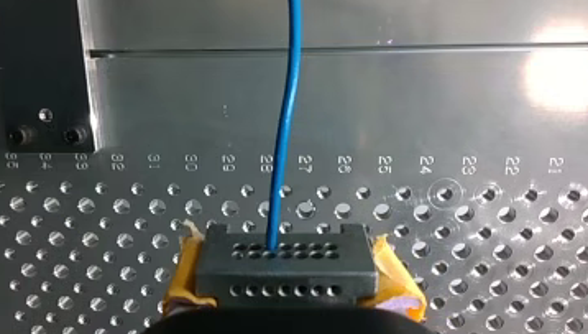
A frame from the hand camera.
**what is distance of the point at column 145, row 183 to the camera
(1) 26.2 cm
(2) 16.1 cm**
1

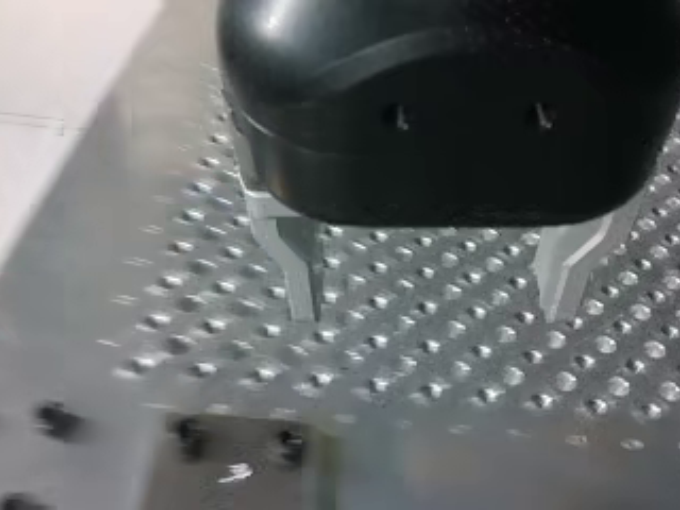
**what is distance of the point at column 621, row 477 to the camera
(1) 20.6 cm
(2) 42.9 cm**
1

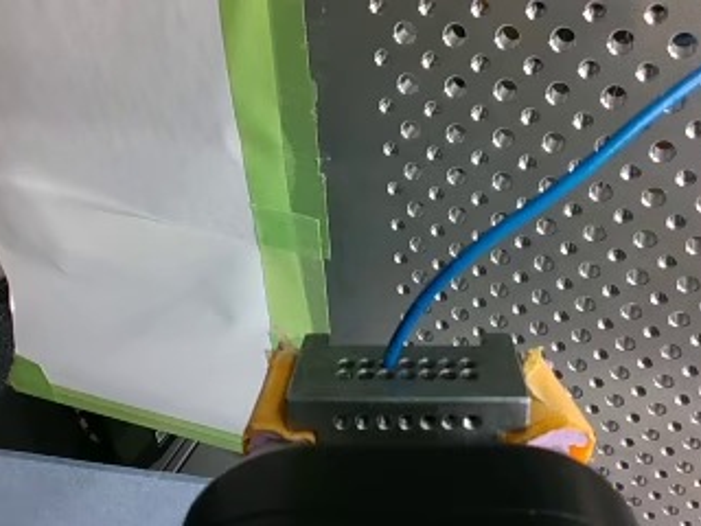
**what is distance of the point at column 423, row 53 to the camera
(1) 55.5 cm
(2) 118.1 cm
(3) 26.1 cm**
3

